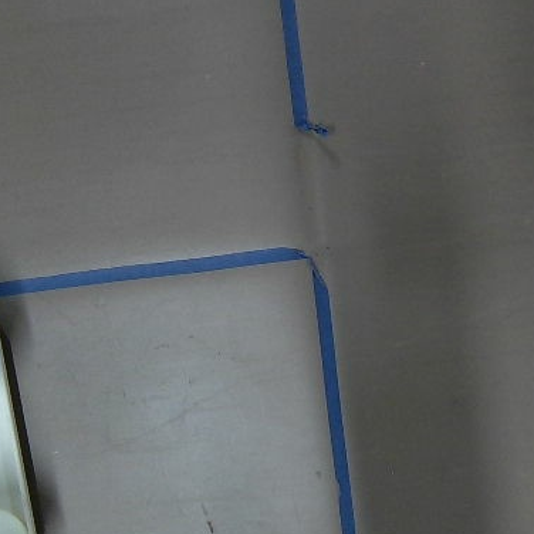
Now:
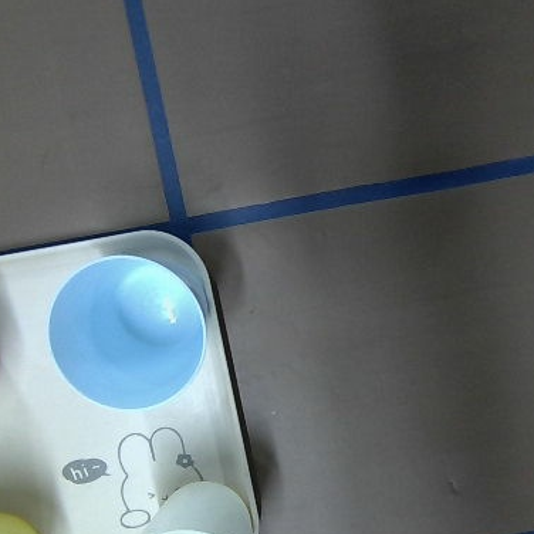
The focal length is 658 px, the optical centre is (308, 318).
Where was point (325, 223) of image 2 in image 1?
[102, 294]
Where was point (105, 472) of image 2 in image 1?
out of view
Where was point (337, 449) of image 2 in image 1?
[110, 487]
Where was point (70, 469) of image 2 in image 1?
out of view
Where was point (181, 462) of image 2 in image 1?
out of view
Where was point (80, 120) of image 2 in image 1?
out of view
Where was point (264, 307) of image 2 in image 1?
[50, 362]
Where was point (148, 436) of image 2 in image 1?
out of view
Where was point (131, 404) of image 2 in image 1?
out of view
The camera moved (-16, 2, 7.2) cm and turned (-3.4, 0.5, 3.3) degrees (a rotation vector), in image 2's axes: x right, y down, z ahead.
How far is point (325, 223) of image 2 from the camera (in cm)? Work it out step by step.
In image 1: (102, 294)
Lens distortion: small
Without the rotation = (102, 294) rotated by (3.4, -0.5, -3.3) degrees = (93, 267)
Parallax in x = 93 - 325 = -232 px
Pixels from centre = 93 - 308 = -215 px
Depth = (focal length * move right - pixels from centre * move ahead) / parallax = (658 * (-16) - (-215) * 7.2) / (-232) = (-10528 - (-1548)) / (-232) = -8980 / (-232) = 38.7 cm
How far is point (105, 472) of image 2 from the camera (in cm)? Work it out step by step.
In image 1: out of view, so can't triangulate
Estimated depth ~ 41.5 cm
